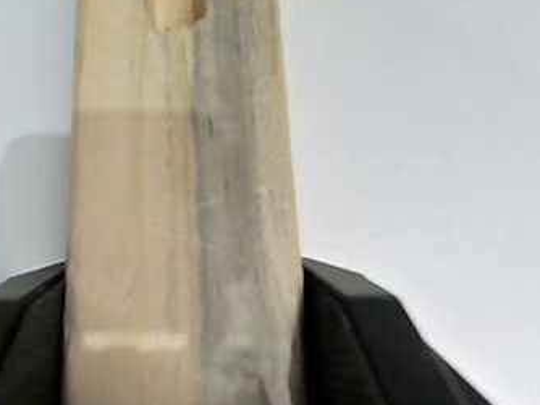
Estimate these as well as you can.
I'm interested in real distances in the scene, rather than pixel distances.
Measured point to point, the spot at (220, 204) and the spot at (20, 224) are 5.3 centimetres apart.
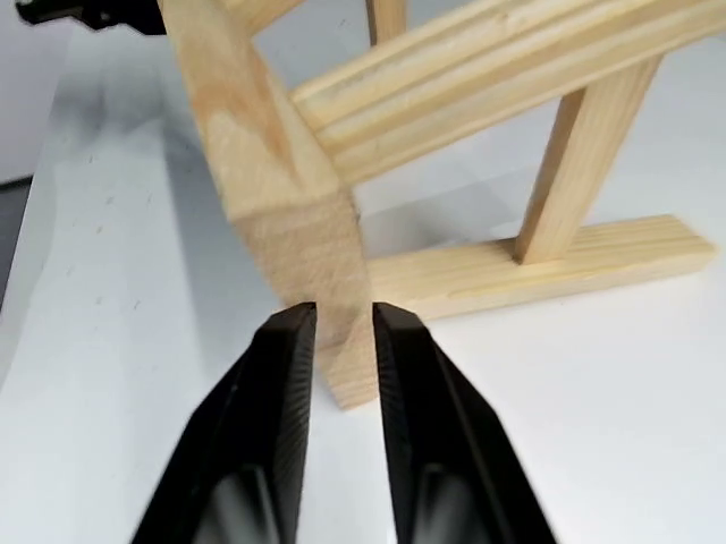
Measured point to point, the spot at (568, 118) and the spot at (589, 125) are 0.8 centimetres apart.
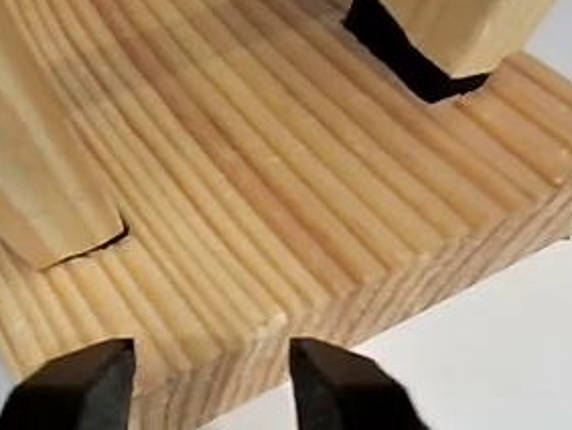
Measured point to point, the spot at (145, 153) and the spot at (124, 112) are 1.5 centimetres apart.
